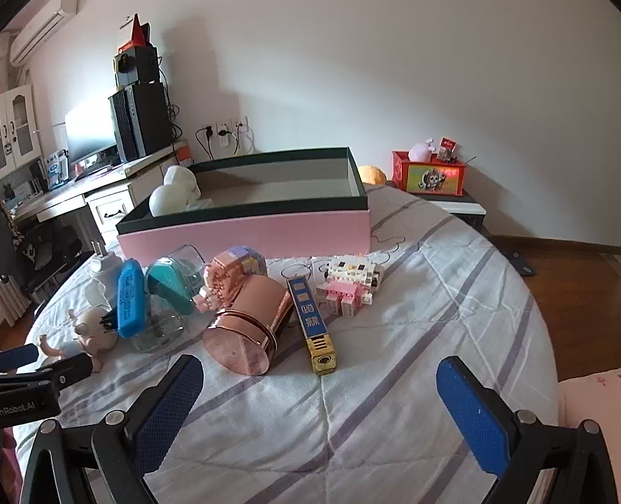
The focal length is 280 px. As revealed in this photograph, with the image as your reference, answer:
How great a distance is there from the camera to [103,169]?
114.7 cm

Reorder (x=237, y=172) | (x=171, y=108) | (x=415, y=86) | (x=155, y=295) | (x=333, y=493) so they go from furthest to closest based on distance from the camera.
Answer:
(x=171, y=108)
(x=415, y=86)
(x=237, y=172)
(x=155, y=295)
(x=333, y=493)

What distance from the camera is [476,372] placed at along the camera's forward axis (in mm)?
137

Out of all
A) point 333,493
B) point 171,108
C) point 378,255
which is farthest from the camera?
point 171,108

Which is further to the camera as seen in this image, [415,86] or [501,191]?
[501,191]

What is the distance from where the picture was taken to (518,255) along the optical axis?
1.385 metres

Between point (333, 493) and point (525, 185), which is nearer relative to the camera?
point (333, 493)

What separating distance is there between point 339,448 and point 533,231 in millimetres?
1958

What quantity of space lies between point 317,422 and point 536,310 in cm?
20.0

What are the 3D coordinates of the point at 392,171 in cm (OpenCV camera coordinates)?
(41.5, -41.9, 135.2)

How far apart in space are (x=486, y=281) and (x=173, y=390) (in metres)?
0.239

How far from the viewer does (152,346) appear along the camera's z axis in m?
0.173

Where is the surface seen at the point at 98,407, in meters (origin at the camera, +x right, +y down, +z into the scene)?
(-0.149, 0.102, 0.129)

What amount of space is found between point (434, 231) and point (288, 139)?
1.190 meters

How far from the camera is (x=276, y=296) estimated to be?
176 millimetres

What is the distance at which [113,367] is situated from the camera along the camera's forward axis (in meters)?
0.161

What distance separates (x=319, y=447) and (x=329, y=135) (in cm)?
135.6

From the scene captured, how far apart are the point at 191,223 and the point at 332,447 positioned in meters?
0.227

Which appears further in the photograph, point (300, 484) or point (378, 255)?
point (378, 255)

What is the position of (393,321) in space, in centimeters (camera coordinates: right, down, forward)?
(5.8, 4.7, 18.4)

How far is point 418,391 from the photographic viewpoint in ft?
0.444

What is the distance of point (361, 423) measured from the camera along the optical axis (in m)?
0.124

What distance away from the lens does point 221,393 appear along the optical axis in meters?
0.147
